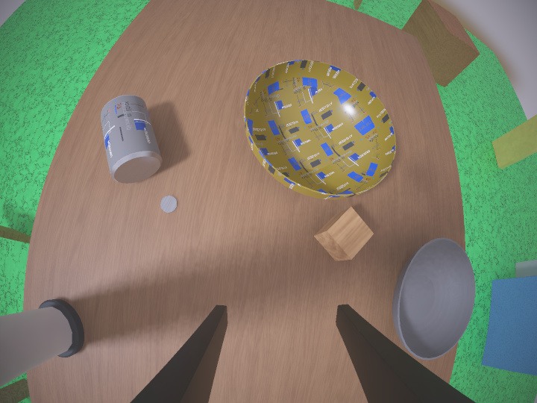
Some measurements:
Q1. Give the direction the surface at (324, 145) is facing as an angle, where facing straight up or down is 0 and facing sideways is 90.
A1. about 0°

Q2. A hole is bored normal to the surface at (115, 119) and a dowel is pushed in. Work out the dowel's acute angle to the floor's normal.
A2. about 9°

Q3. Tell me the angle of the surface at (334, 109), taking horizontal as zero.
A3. about 35°

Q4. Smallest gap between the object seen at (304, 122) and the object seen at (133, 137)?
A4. about 0.116 metres

